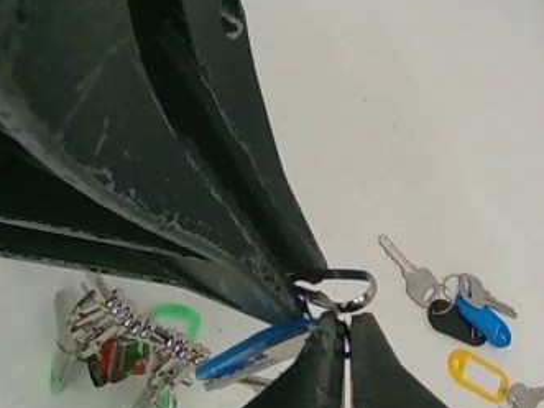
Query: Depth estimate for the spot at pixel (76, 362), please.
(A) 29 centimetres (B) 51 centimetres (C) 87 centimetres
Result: A
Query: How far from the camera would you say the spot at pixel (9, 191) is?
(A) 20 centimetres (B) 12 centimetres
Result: B
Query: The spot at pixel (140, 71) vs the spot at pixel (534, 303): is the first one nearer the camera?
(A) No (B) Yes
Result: B
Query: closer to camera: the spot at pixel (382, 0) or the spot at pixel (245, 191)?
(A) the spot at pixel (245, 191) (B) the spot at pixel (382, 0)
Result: A
